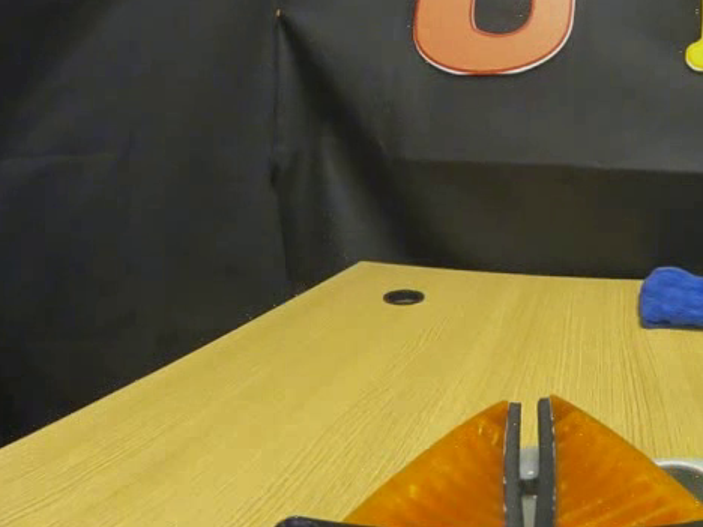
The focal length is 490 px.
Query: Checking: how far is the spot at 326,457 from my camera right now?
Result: 12.4 in
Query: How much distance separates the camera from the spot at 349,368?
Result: 17.7 in
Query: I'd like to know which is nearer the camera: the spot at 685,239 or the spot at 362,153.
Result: The spot at 685,239
